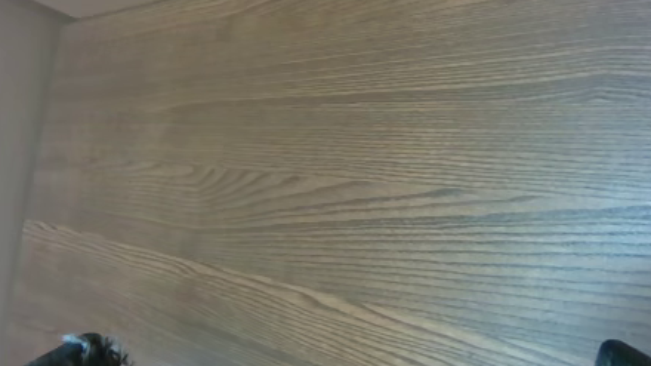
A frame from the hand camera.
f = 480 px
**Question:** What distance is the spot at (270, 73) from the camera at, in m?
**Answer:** Close to 0.599 meters.

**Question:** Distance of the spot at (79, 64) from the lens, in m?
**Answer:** Looks like 0.903 meters.

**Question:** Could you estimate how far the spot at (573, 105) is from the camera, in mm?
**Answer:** The spot at (573, 105) sits about 378 millimeters away.

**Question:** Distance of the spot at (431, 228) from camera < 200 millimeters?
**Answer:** no

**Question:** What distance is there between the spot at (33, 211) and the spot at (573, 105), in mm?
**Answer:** About 929 millimeters apart.

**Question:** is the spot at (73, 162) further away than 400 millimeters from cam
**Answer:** yes

